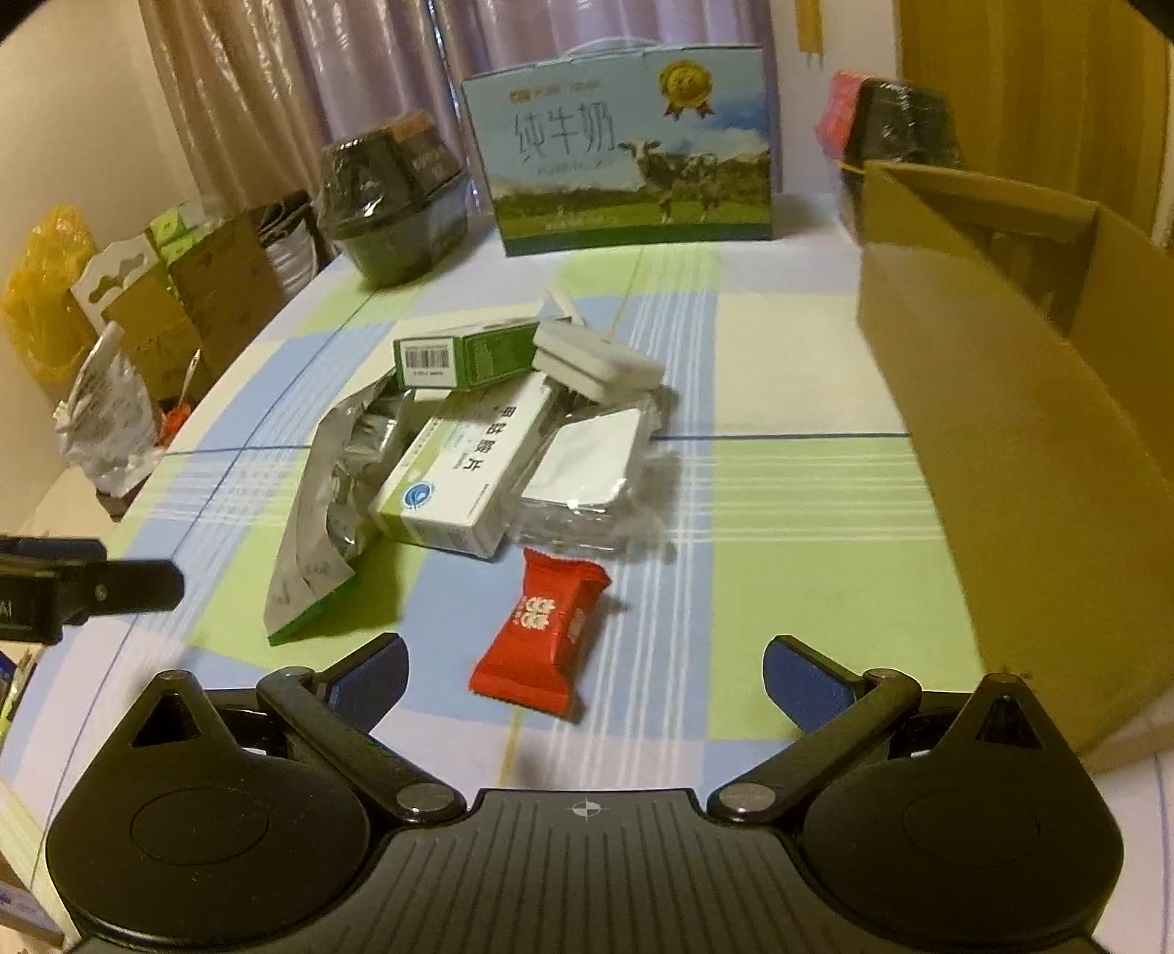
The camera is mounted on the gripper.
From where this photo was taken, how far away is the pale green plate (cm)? no pale green plate in this image
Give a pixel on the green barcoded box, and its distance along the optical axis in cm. [462, 356], 27.5 centimetres
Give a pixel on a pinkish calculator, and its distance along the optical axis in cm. not found
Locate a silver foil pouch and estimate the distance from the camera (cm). [323, 514], 23.5 centimetres
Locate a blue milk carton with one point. [631, 147]
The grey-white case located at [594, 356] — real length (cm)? 6.8 centimetres
